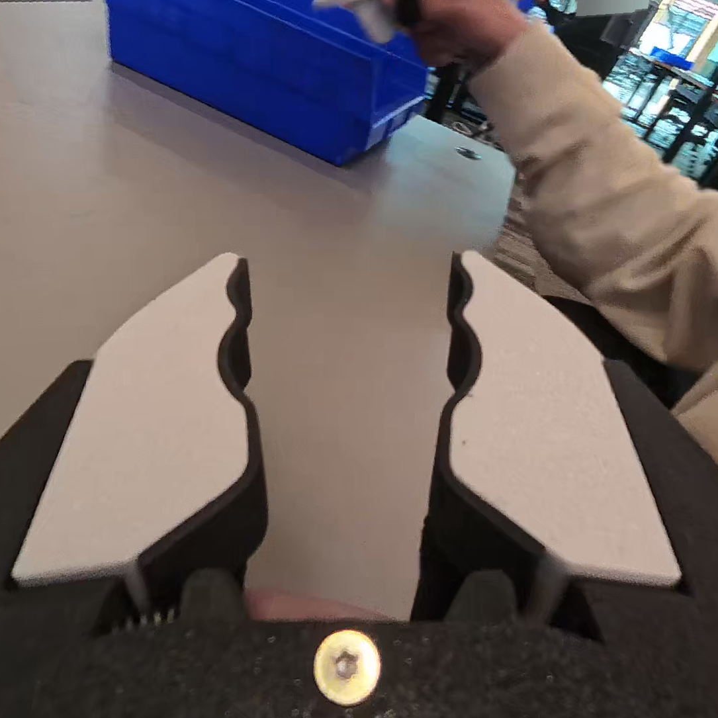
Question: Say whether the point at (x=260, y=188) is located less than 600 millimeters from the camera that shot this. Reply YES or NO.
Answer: YES

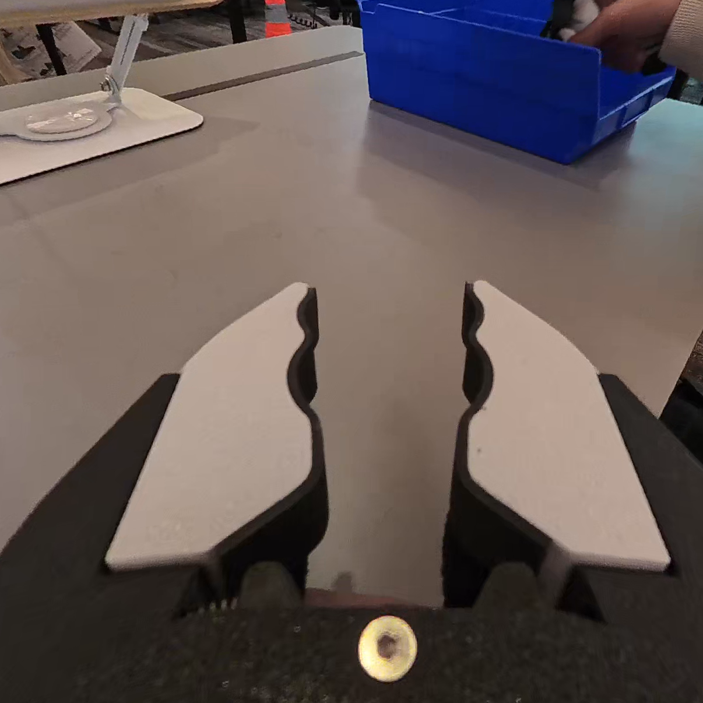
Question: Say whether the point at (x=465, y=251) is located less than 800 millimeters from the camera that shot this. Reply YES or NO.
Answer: YES

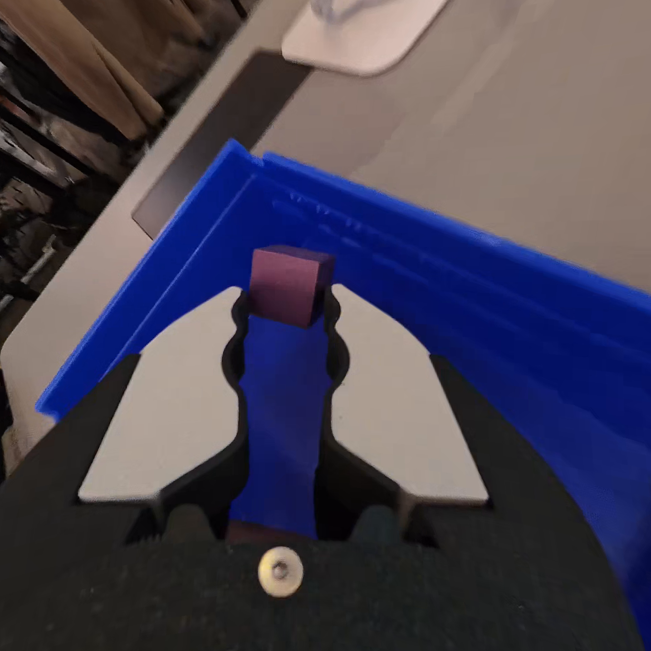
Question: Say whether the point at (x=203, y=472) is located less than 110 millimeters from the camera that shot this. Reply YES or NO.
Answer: YES

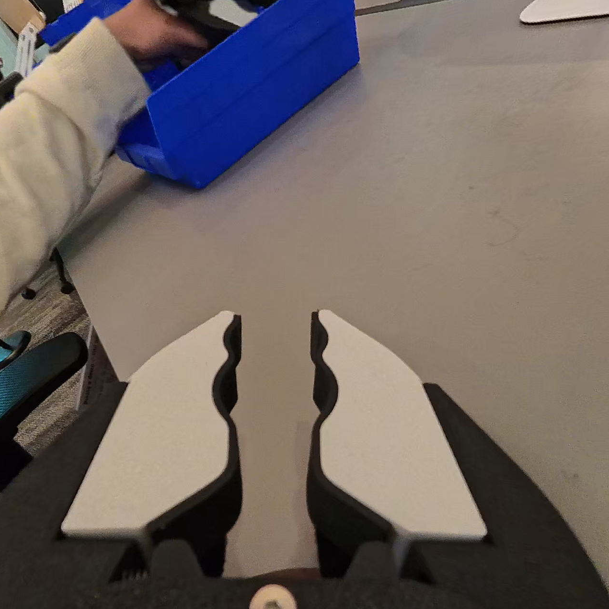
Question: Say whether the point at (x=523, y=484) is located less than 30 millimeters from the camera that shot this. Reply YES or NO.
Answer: NO

